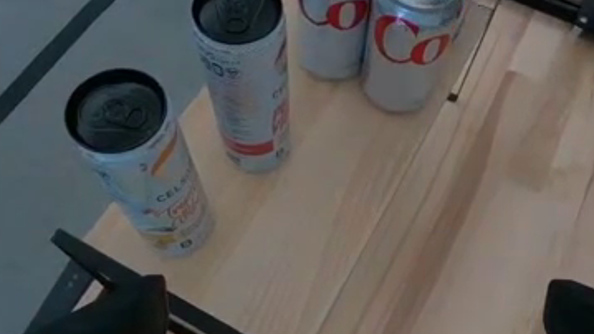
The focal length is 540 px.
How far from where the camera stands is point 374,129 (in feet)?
1.54

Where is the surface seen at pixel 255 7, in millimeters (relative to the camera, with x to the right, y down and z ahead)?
(-24, -94, 330)

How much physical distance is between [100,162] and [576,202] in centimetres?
52.1

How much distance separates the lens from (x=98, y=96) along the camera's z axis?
11.71 inches

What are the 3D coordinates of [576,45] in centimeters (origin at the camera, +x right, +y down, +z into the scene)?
(37.1, -16.1, 70.6)

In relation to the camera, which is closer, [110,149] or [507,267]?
[110,149]

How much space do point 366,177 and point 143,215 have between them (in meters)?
0.19

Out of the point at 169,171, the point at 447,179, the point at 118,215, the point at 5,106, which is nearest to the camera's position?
the point at 169,171

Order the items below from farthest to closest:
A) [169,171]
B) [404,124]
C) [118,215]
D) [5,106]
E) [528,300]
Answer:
[5,106]
[528,300]
[404,124]
[118,215]
[169,171]

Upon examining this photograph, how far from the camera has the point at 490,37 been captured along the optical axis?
0.71 meters

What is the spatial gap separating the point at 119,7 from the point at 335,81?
1609mm

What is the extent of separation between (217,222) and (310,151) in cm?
9.9

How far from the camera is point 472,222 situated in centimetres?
58.3

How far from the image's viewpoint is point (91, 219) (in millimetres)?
1509

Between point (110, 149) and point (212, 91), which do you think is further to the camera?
point (212, 91)

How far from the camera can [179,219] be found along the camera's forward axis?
0.36 m

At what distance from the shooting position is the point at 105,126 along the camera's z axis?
0.29 metres

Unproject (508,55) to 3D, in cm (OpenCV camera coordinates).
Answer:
(27.6, -14.5, 69.8)

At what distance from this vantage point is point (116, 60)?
1790 mm

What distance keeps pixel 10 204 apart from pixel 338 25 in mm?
1412

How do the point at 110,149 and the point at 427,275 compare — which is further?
the point at 427,275

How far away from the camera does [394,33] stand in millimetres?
394

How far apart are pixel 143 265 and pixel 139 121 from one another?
156 mm
